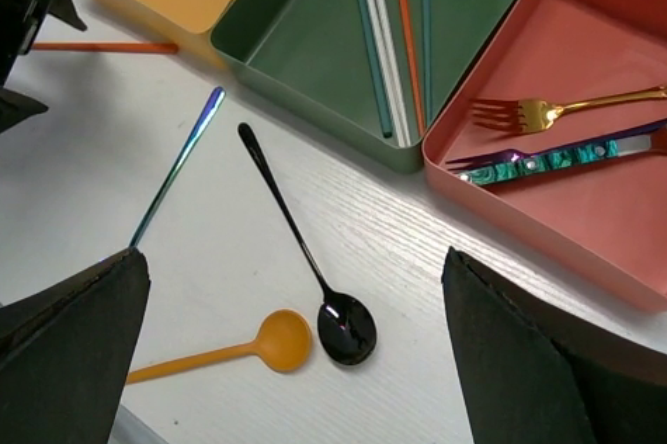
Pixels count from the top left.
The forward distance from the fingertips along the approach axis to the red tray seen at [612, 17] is 29 cm.
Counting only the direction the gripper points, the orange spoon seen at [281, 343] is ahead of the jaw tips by 8 cm.
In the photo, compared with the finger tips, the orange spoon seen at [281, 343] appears lower.
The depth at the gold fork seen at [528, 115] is 40 cm.
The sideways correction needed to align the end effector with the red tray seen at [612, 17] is 23 cm to the right.
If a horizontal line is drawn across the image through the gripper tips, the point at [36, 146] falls above it.
